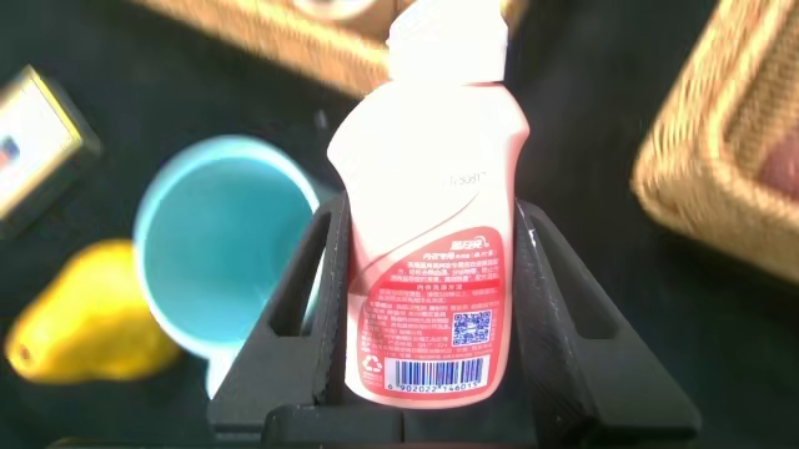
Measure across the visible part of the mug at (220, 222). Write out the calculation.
Real span: about 8.0 cm
Endpoints: (161, 326), (266, 144)
Apparent span = sqrt((266 - 161)^2 + (326 - 144)^2) = 210 px
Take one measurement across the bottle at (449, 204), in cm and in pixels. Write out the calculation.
Real span: about 4.1 cm
Endpoints: (350, 204), (513, 204)
Apparent span = 513 - 350 = 163 px
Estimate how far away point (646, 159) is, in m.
0.21
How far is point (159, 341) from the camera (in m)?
0.22
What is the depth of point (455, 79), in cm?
9.2
